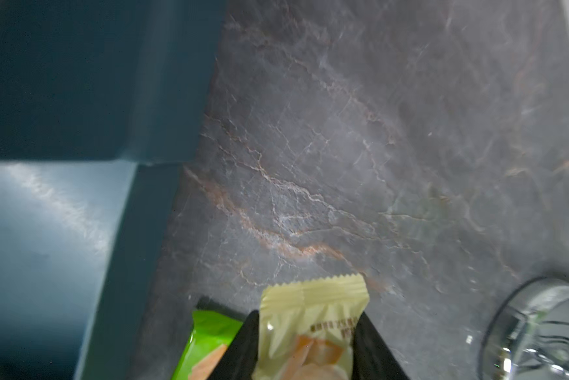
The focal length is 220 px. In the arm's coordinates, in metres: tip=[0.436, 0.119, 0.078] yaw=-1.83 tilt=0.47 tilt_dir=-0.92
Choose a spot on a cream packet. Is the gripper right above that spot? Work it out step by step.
Cream packet: pixel (314, 306)
Where the gripper would land: (308, 319)
Gap right in the picture ≈ -0.002 m
Gap up in the picture ≈ 0.017 m
Picture right, in the arm's axes = (cos(yaw), sin(yaw)) = (cos(-1.83), sin(-1.83)) = (-0.256, -0.967)
Picture up, in the arm's axes = (-sin(yaw), cos(yaw)) = (0.967, -0.256)
Move = gap right · picture right + gap up · picture up = -0.002 · (-0.256, -0.967) + 0.017 · (0.967, -0.256) = (0.017, -0.002) m
New position = tip + move = (0.436, 0.119) + (0.017, -0.002) = (0.453, 0.117) m
Distance to move = √(0.017² + (-0.002)²) = 0.017 m
Lined up (within 0.02 m)? 0.017 < 0.02, so yes
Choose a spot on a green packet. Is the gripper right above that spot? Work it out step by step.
Green packet: pixel (203, 340)
Where the gripper would land: (308, 319)
Gap right in the picture ≈ -0.051 m
Gap up in the picture ≈ -0.035 m
Picture right, in the arm's axes = (cos(yaw), sin(yaw)) = (cos(-1.83), sin(-1.83)) = (-0.256, -0.967)
Picture up, in the arm's axes = (-sin(yaw), cos(yaw)) = (0.967, -0.256)
Move = gap right · picture right + gap up · picture up = -0.051 · (-0.256, -0.967) + (-0.035) · (0.967, -0.256) = (-0.021, 0.058) m
New position = tip + move = (0.436, 0.119) + (-0.021, 0.058) = (0.415, 0.177) m
Distance to move = √((-0.021)² + 0.058²) = 0.062 m
Lined up (within 0.02 m)? 0.062 ≥ 0.02, so no
